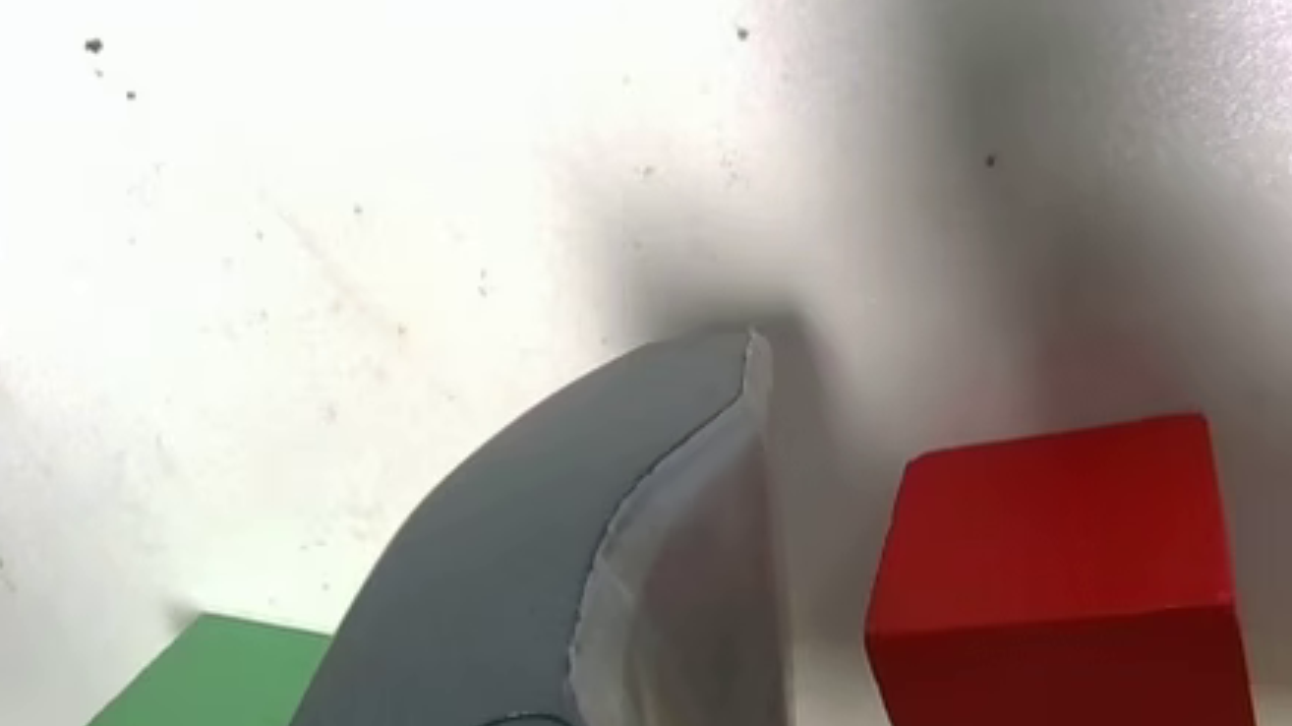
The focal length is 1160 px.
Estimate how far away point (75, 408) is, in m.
0.200
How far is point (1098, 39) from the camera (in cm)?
12.9
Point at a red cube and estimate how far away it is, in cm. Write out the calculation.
Position in the image: (1054, 635)
Edge pixels: (879, 683), (1237, 629)
Apparent size = √((1237 − 879)² + (683 − 629)²) = 362 px
Physical size ≈ 3.8 cm
Depth = focal length × physical size / apparent size = 1160 × 3.8 / 362 = 12.2 cm
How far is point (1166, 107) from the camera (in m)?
0.130
